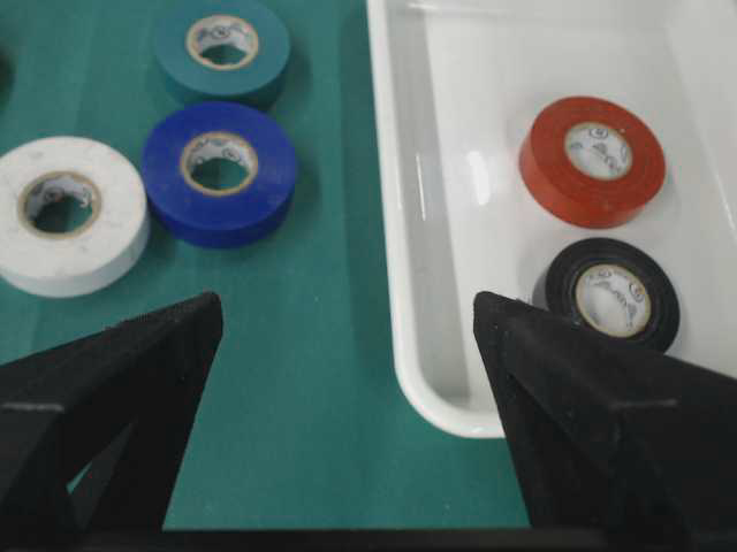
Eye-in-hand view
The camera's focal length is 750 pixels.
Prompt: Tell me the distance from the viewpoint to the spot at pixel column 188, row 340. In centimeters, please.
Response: 13

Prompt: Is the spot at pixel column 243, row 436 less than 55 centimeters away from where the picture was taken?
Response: Yes.

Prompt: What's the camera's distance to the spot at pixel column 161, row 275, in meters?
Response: 0.34

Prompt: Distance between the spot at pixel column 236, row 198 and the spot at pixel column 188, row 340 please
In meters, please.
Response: 0.22

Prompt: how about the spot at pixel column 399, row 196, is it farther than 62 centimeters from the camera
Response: No.

